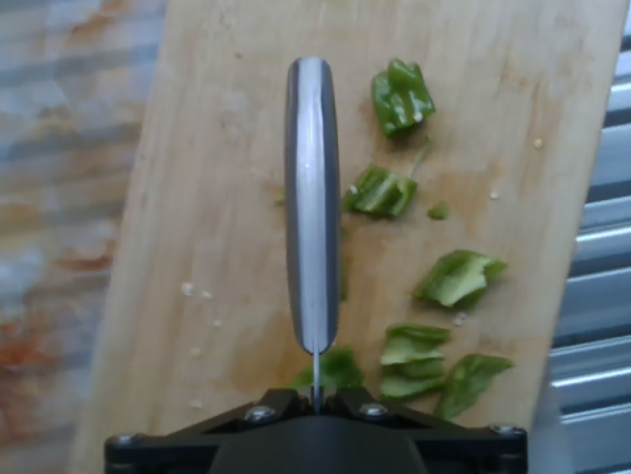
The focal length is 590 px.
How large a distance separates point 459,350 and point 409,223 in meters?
0.074

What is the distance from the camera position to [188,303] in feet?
1.044

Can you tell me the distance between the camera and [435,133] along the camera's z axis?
310 millimetres

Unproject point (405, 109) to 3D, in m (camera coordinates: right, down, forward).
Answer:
(0.045, -0.063, 0.293)

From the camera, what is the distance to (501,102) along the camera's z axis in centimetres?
30.9

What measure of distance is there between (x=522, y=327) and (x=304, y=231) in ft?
0.662

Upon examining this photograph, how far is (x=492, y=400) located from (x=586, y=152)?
141 millimetres

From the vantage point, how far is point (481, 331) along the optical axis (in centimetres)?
31.7

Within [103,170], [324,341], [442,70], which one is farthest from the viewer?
[103,170]

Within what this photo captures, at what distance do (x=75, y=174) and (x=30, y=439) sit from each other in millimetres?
150

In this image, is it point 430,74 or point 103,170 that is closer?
point 430,74

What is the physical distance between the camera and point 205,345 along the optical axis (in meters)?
0.320

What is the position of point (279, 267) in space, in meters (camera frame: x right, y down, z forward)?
(-0.019, 0.016, 0.316)

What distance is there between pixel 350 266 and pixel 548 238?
10.6cm

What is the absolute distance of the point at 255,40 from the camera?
0.308m

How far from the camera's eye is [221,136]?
31.2 cm

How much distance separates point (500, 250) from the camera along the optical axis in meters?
0.314

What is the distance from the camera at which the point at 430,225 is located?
313 mm

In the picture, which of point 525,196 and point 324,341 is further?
point 525,196

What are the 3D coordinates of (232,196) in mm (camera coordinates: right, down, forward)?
(-44, -21, 314)

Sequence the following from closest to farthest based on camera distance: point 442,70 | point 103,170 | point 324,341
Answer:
point 324,341
point 442,70
point 103,170

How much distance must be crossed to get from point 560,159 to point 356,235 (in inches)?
4.50

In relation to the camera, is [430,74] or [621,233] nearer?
[430,74]
